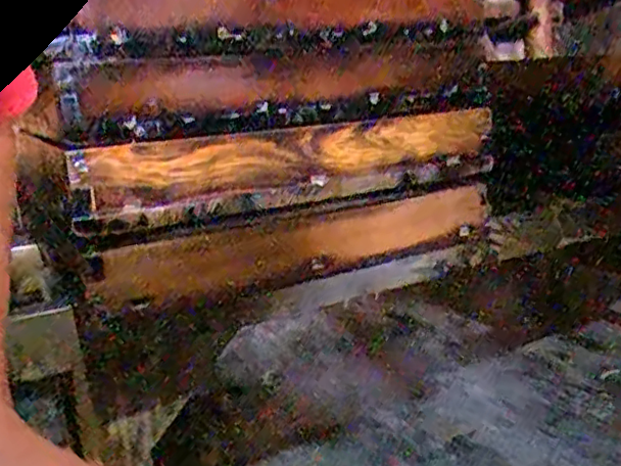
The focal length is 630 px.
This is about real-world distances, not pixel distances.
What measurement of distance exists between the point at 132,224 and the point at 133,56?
169 mm

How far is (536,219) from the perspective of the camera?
0.893 metres

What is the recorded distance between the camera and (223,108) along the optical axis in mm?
684

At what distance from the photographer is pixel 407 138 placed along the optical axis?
0.766 m

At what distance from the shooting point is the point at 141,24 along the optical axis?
622 mm

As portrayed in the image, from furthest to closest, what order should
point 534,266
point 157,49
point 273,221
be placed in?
point 534,266 > point 273,221 > point 157,49

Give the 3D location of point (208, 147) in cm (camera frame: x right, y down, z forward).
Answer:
(-11.0, -9.2, 67.7)

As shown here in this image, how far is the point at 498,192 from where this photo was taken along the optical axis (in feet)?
2.906

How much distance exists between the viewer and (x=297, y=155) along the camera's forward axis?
2.400 feet

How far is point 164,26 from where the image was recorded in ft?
2.084

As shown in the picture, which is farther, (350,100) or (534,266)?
(534,266)

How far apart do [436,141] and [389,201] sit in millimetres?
98

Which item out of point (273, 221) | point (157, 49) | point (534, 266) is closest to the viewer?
point (157, 49)

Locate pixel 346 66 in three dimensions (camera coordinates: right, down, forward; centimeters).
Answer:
(4.2, -19.3, 72.7)

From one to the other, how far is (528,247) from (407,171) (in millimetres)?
262

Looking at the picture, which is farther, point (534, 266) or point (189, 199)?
point (534, 266)

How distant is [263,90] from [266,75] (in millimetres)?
17

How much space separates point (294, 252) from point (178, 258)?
5.75 inches

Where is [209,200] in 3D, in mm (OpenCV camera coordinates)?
(-110, -35, 687)

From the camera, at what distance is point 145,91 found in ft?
2.095

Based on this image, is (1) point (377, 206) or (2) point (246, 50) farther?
(1) point (377, 206)

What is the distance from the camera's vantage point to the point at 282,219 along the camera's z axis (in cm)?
73.3

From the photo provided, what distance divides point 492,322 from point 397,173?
356 mm
